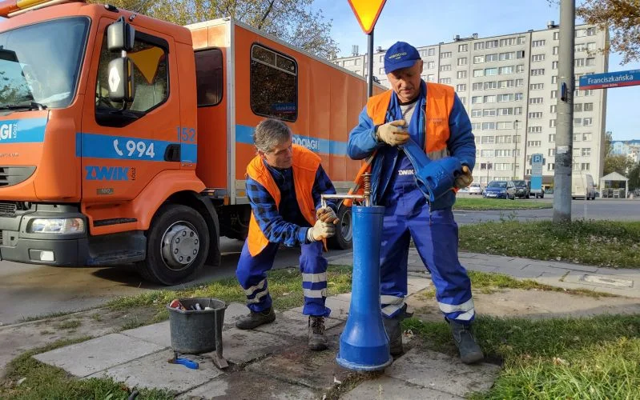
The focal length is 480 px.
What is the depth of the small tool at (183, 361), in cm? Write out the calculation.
Opposite edges: (170, 358), (199, 368)
Real size across the line of sight: about 18.1 cm
Size in the image = sqrt((199 - 170)^2 + (368 - 358)^2) = 31 px
Depth = focal length * real size / size in the image = 480 * 18.1 / 31 = 280.3 cm
